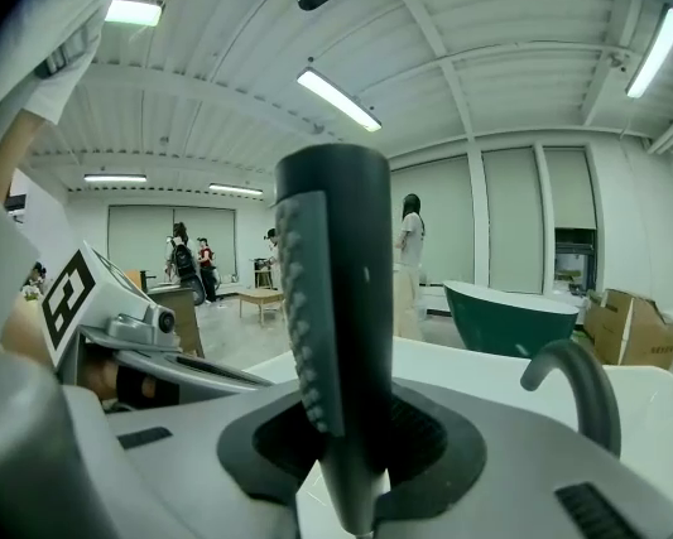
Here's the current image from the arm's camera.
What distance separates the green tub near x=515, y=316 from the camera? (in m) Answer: Measured from the camera, the green tub near x=515, y=316 is 1.071m away.
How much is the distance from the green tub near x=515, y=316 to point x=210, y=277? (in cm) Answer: From the green tub near x=515, y=316 to point x=210, y=277 it is 574.5cm.
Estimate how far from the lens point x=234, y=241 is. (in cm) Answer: The estimated depth of point x=234, y=241 from the camera is 512.1cm.
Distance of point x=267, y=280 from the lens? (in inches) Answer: Point x=267, y=280 sits 206.5in from the camera.
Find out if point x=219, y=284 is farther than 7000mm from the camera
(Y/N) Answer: N.
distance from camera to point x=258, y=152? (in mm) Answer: Along the camera's viewing axis, point x=258, y=152 is 3080mm out.
